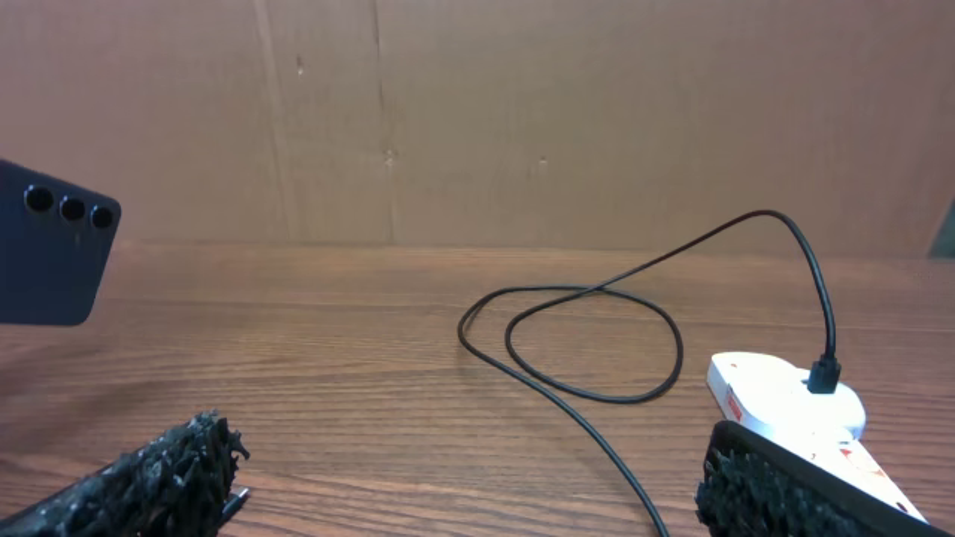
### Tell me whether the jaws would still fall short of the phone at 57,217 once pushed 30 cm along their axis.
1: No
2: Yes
1

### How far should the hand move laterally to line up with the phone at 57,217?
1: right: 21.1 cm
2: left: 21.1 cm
2

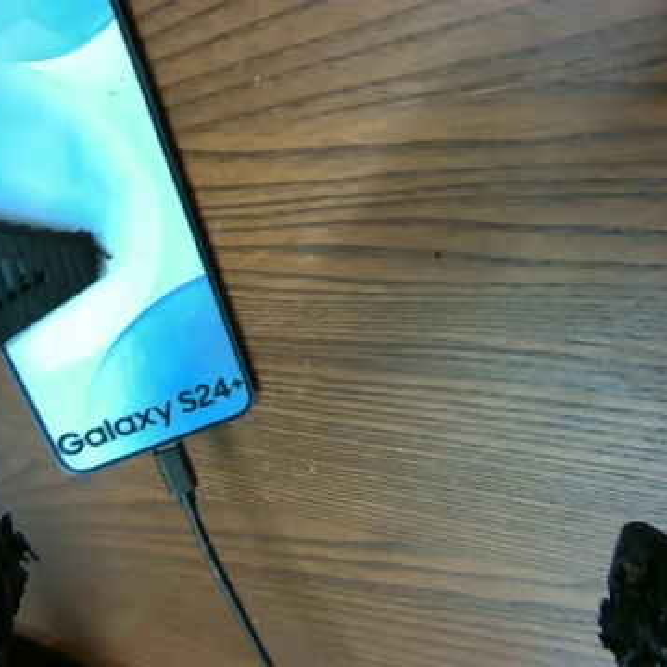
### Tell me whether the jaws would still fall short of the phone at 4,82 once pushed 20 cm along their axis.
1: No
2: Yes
1

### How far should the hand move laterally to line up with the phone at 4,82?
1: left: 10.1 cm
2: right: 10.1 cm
1

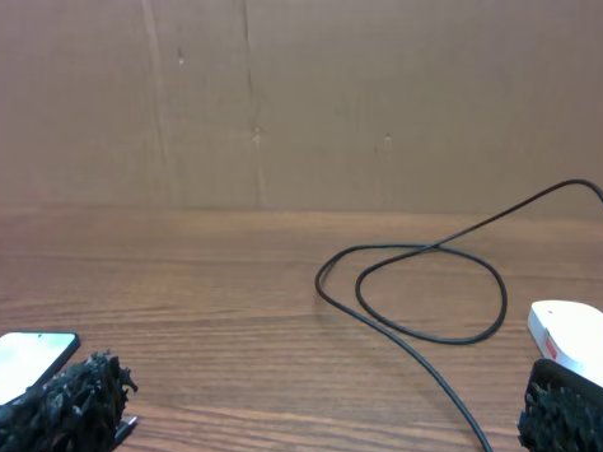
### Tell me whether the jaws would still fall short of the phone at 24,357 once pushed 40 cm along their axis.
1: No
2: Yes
1

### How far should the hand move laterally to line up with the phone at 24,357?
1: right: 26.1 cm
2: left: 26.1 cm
2

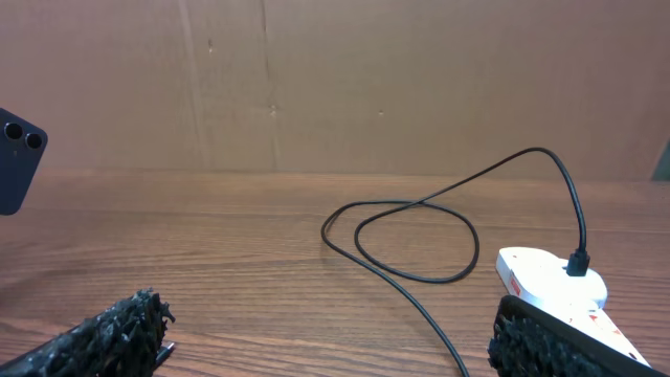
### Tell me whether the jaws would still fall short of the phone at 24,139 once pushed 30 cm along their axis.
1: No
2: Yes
1

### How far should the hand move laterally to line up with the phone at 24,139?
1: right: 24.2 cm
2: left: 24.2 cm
2

